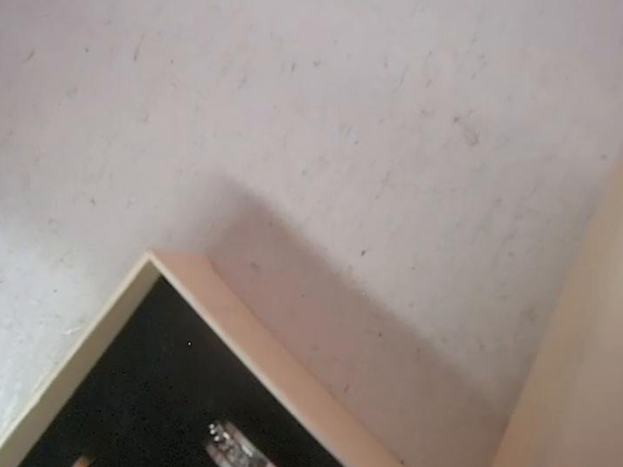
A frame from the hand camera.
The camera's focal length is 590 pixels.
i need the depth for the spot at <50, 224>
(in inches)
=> It's about 6.5 in away.
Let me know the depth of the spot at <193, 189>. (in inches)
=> It's about 6.2 in away.
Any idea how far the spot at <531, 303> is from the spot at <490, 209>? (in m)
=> Looks like 0.023 m.
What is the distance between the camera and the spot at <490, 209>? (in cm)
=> I'd estimate 14.7 cm.
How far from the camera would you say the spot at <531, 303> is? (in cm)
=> The depth is 14.3 cm.
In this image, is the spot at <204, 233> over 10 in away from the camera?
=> Nope.
